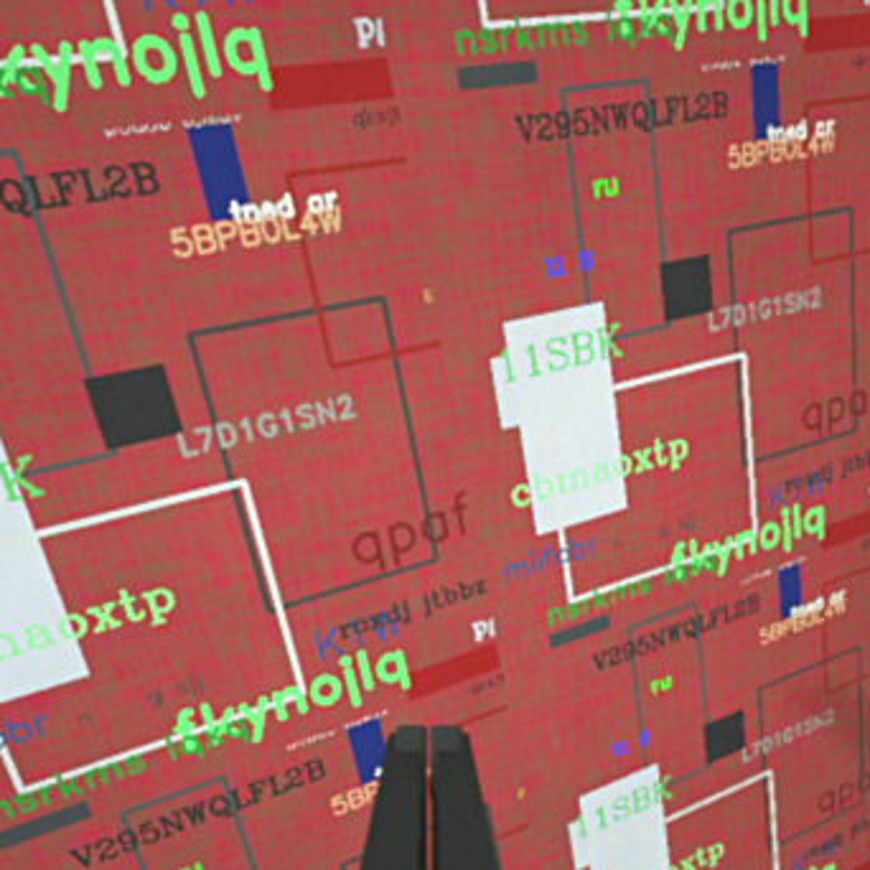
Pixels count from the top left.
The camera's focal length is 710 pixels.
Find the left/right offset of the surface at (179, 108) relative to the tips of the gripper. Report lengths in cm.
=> left: 7.3
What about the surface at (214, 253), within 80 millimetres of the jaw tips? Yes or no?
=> no
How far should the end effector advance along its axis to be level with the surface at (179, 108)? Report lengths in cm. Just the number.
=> 14.4
